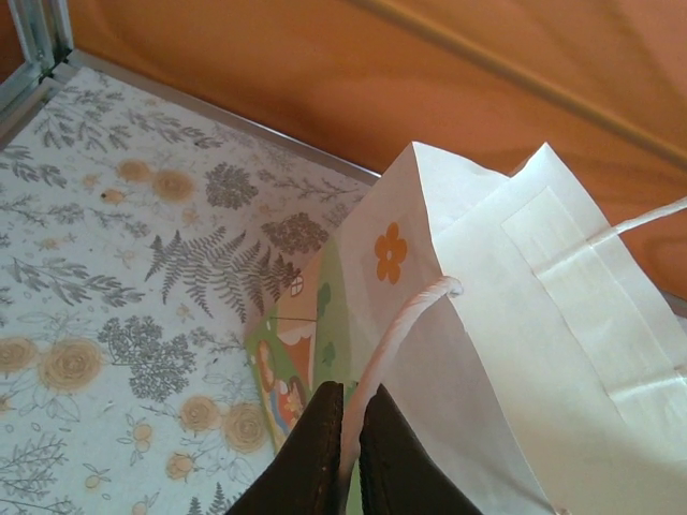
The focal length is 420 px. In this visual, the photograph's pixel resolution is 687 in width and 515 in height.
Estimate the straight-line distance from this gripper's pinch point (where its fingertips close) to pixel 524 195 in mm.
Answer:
168

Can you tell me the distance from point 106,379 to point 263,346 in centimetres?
12.6

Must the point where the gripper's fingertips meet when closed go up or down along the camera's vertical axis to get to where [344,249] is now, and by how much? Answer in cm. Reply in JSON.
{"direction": "up", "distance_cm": 3.7}

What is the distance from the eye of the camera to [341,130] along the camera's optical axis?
0.533 m

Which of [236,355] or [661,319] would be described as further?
[236,355]

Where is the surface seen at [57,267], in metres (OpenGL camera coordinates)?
(-0.245, -0.010, -0.355)

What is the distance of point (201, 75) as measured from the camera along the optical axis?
1.644ft

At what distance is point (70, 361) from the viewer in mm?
326

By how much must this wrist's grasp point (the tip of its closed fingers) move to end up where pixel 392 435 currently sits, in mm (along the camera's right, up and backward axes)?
(6, 5, 29)

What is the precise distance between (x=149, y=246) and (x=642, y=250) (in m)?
0.668

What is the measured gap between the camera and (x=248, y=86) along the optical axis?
19.80 inches

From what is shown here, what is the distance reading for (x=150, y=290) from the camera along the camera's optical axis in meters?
0.375

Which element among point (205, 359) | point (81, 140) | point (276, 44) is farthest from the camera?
point (276, 44)

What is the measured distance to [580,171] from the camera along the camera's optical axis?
0.526 m

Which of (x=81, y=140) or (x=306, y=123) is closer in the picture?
(x=81, y=140)

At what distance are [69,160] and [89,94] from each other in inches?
3.67

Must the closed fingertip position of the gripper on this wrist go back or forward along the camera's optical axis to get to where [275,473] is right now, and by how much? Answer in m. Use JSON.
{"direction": "back", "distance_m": 0.038}

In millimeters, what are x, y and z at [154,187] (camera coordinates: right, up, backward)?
(-194, 71, -426)

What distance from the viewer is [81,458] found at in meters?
0.299

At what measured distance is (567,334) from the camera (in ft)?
0.782

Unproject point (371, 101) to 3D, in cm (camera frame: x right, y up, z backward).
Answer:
(3.3, 18.3, -49.3)

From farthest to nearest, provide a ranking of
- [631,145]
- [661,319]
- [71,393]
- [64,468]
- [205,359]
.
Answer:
[631,145] > [205,359] > [71,393] > [64,468] > [661,319]

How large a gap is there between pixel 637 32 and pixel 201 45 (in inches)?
17.52

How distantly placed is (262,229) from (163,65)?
0.796ft

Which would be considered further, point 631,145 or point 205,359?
point 631,145

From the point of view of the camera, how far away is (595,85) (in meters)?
0.437

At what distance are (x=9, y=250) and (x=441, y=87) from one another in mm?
448
